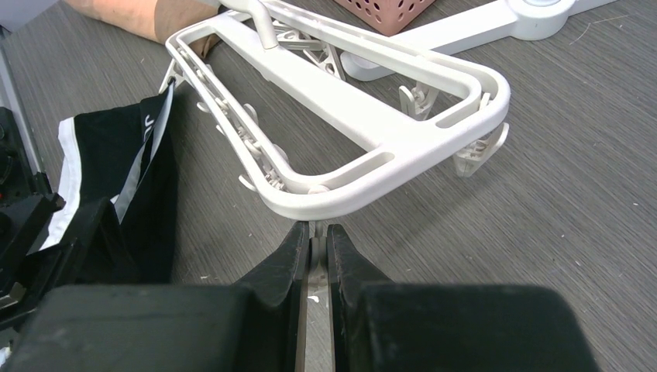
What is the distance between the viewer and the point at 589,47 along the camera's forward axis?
0.975 ft

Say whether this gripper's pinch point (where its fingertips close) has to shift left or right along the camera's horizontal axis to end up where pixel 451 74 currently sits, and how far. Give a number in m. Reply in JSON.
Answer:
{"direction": "right", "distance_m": 0.071}

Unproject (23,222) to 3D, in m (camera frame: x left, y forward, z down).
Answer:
(0.169, 0.186, 0.018)

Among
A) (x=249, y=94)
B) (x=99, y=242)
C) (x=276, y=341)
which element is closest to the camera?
(x=276, y=341)

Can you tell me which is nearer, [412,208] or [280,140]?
[412,208]

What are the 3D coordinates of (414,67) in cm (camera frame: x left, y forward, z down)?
(-5.4, 20.0, -7.3)

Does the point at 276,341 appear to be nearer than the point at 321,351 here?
Yes

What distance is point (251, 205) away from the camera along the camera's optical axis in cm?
32.1

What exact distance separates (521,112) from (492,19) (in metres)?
0.09

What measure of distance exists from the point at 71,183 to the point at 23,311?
0.859ft

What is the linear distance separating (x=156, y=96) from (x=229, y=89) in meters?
0.08

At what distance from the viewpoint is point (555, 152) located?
275 millimetres

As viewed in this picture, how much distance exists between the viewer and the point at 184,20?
38.4 cm

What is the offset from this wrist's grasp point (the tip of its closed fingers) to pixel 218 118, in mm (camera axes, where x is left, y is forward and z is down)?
(62, 56, -62)

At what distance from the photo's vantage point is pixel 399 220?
285 mm

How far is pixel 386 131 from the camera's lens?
159 millimetres

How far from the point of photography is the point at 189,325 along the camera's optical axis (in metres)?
0.03

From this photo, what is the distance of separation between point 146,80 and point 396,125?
1.202 ft

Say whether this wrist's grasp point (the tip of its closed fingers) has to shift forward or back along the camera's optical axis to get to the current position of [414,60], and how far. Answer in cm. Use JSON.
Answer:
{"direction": "forward", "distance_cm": 5.4}

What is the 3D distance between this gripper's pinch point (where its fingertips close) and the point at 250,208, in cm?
18.4

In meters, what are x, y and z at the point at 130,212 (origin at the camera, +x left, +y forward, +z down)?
(0.180, 0.309, 0.021)

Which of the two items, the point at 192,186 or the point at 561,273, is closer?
the point at 561,273

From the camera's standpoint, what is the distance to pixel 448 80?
0.18 metres

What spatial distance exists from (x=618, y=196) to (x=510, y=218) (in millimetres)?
80

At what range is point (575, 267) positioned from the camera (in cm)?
24.6

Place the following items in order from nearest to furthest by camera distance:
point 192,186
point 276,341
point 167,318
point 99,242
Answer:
point 167,318
point 276,341
point 99,242
point 192,186

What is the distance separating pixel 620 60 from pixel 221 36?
366 mm
